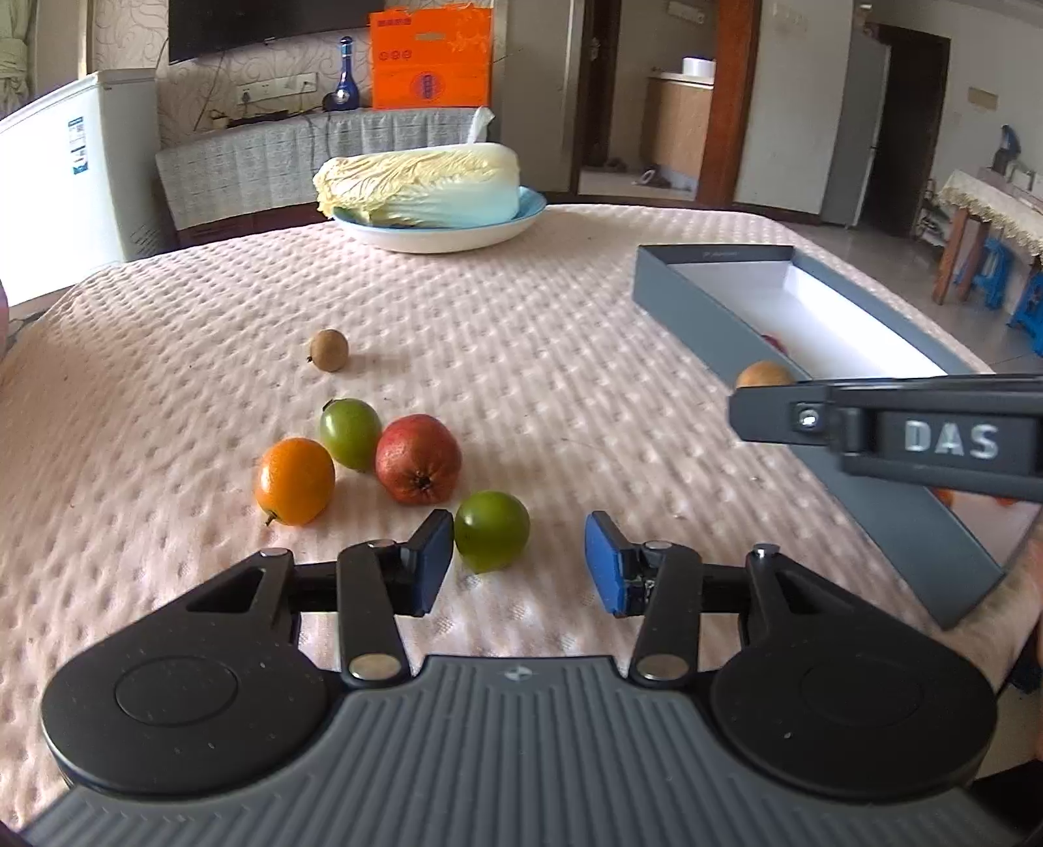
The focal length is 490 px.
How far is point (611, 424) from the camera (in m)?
0.23
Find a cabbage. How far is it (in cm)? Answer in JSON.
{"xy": [424, 189], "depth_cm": 39.2}
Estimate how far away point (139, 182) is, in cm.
121.6
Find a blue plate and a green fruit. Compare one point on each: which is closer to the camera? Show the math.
Blue plate: pixel (456, 237), depth ≈ 37.4 cm
Green fruit: pixel (493, 539), depth ≈ 15.6 cm
Compare the depths: 15.6 < 37.4
Answer: green fruit
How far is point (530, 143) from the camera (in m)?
1.95
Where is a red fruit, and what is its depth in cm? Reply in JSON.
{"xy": [418, 457], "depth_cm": 17.5}
